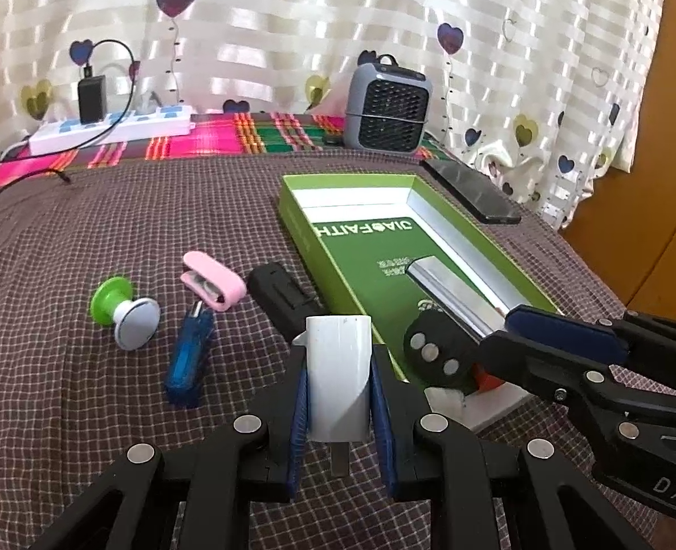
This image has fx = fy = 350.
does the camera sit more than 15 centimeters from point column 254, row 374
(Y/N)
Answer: Y
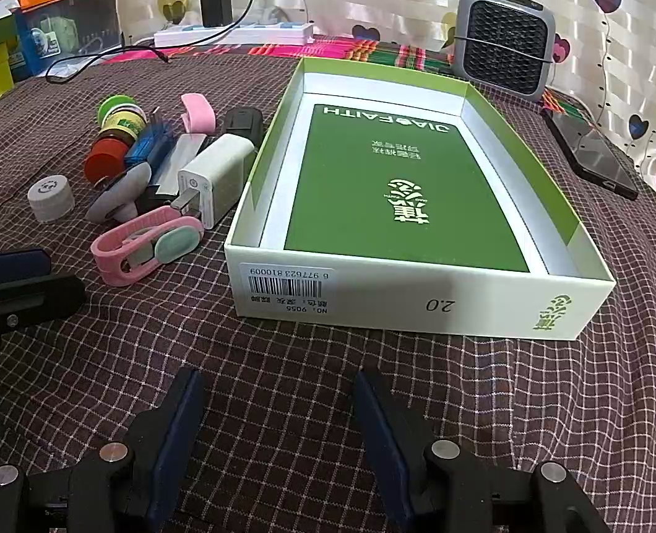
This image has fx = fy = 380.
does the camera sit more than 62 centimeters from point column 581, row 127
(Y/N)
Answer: N
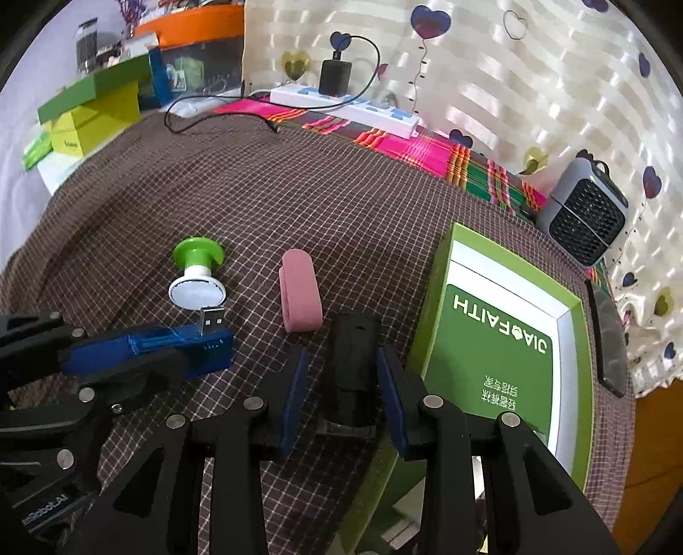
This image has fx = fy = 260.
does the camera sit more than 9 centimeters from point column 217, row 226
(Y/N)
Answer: Y
